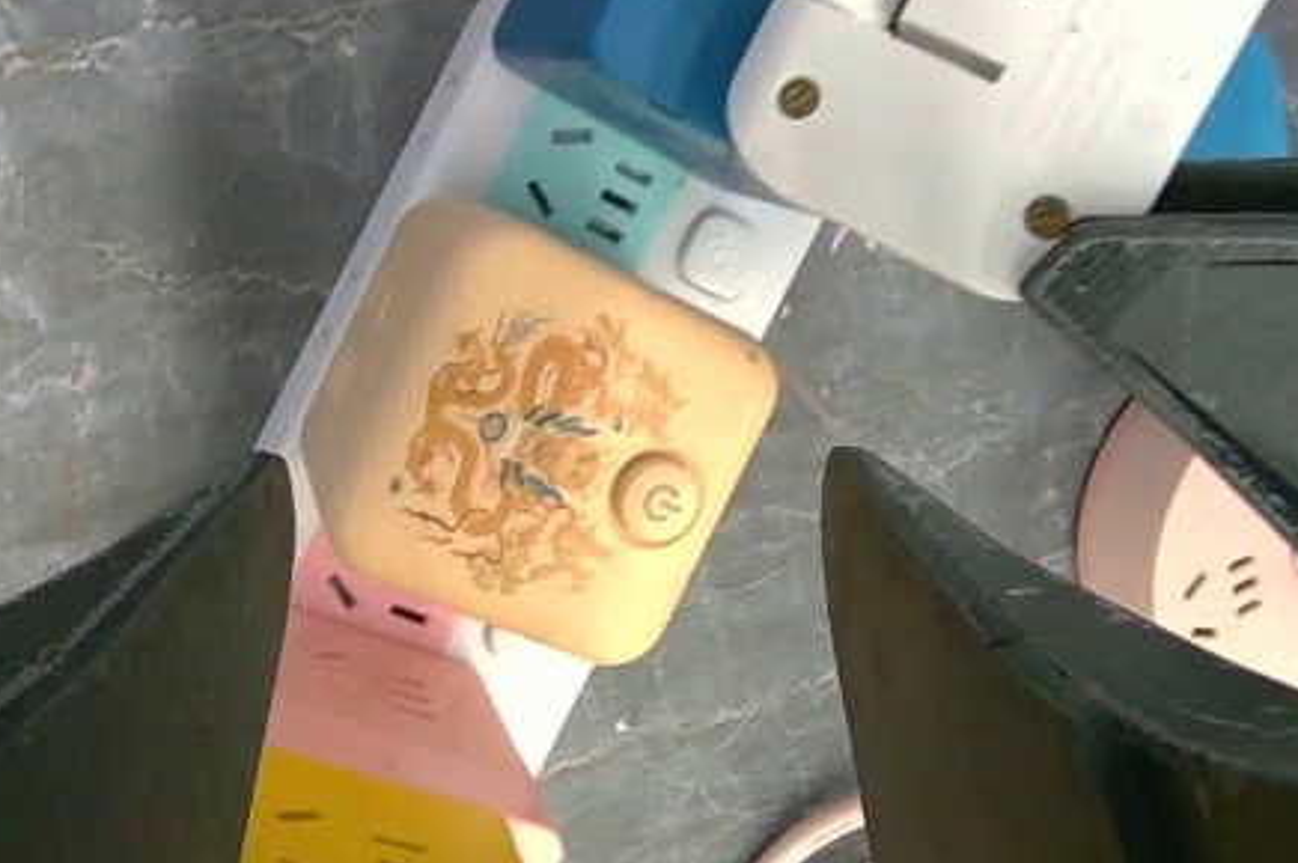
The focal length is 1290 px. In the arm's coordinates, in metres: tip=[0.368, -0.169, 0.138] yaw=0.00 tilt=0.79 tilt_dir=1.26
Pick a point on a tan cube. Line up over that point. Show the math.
Tan cube: at (537, 424)
Spot straight below the gripper: (477, 418)
Gap right in the image: about 0.009 m
Gap up in the image: about -0.001 m
Image right, in the arm's axes = (cos(yaw), sin(yaw)) = (cos(0.00), sin(0.00)) = (1.000, 0.000)
Image up, in the arm's axes = (-sin(yaw), cos(yaw)) = (0.000, 1.000)
Move = gap right * image right + gap up * image up = 0.009 * (1.000, 0.000) + (-0.001) * (0.000, 1.000) = (0.009, -0.001) m
Target = tip + move = (0.368, -0.169) + (0.009, -0.001) = (0.377, -0.170) m
Length of the move = sqrt(0.009^2 + (-0.001)^2) = 0.009 m
Lined up already (within 0.02 m)? 0.009 < 0.02, so yes
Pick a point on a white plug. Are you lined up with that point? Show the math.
White plug: at (1013, 7)
Spot straight below the gripper: (477, 418)
Gap right in the image: about 0.063 m
Gap up in the image: about 0.056 m
Image right, in the arm's axes = (cos(yaw), sin(yaw)) = (cos(0.00), sin(0.00)) = (1.000, 0.000)
Image up, in the arm's axes = (-sin(yaw), cos(yaw)) = (0.000, 1.000)
Move = gap right * image right + gap up * image up = 0.063 * (1.000, 0.000) + 0.056 * (0.000, 1.000) = (0.063, 0.056) m
Target = tip + move = (0.368, -0.169) + (0.063, 0.056) = (0.431, -0.113) m
Length of the move = sqrt(0.063^2 + 0.056^2) = 0.084 m
Lined up (within 0.02 m)? 0.084 >= 0.02, so no
